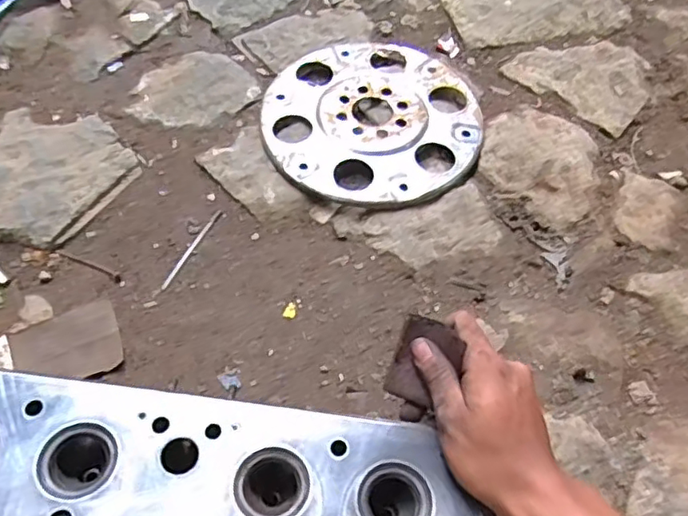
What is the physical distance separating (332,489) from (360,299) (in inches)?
9.87

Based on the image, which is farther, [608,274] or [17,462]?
[608,274]

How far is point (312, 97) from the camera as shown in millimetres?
742

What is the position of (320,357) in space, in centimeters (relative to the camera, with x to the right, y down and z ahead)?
(-2.3, 9.8, 60.5)

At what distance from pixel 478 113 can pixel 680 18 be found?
400 mm

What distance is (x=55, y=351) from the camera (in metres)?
0.591

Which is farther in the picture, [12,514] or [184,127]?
[184,127]

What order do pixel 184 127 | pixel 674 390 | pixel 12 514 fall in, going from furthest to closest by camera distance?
pixel 184 127, pixel 674 390, pixel 12 514

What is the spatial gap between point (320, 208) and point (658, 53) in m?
0.558

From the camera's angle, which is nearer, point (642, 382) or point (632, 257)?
point (642, 382)

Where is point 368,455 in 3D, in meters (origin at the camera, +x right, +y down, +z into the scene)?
(0.017, 0.137, 0.426)

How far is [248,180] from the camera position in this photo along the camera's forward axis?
2.271 feet

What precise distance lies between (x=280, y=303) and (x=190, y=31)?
0.408m

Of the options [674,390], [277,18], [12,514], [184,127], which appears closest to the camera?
[12,514]

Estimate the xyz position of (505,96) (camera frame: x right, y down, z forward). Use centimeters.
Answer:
(20.8, -20.8, 78.6)

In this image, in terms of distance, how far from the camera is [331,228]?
675mm

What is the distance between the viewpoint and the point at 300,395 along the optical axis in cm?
58.5

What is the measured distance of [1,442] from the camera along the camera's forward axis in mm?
410

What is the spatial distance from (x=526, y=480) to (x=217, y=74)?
0.603 metres

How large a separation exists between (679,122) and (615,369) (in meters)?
0.392

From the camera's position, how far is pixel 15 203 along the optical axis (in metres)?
0.648

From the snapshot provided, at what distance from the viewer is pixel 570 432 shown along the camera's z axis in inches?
21.39

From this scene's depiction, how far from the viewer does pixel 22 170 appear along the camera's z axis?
2.189 feet
